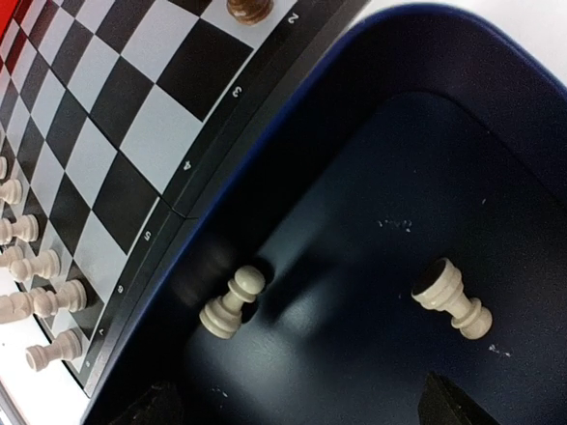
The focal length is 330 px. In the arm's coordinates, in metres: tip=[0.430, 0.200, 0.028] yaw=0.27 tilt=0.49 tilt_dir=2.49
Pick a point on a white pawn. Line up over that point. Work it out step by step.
White pawn: pixel (222, 313)
Going straight down, the gripper lands at: (322, 364)
Gap right in the image ~ -0.033 m
Gap up in the image ~ 0.022 m
Image right, in the arm's axes = (cos(yaw), sin(yaw)) = (cos(0.27), sin(0.27)) = (0.964, 0.267)
Image up, in the arm's axes = (-sin(yaw), cos(yaw)) = (-0.267, 0.964)
Move = gap right * image right + gap up * image up = -0.033 * (0.964, 0.267) + 0.022 * (-0.267, 0.964) = (-0.038, 0.012) m
New position = tip + move = (0.430, 0.200) + (-0.038, 0.012) = (0.392, 0.212) m
Length of the move = sqrt((-0.038)**2 + 0.012**2) = 0.040 m
Lined up before moving (within 0.02 m)? 0.040 >= 0.02, so no
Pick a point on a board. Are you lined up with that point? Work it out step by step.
Board: pixel (119, 89)
Going straight down, the gripper lands at: (322, 364)
Gap right in the image ~ -0.085 m
Gap up in the image ~ 0.113 m
Image right, in the arm's axes = (cos(yaw), sin(yaw)) = (cos(0.27), sin(0.27)) = (0.964, 0.267)
Image up, in the arm's axes = (-sin(yaw), cos(yaw)) = (-0.267, 0.964)
Move = gap right * image right + gap up * image up = -0.085 * (0.964, 0.267) + 0.113 * (-0.267, 0.964) = (-0.112, 0.086) m
New position = tip + move = (0.430, 0.200) + (-0.112, 0.086) = (0.318, 0.286) m
Length of the move = sqrt((-0.112)**2 + 0.086**2) = 0.141 m
Lined up (within 0.02 m)? 0.141 >= 0.02, so no
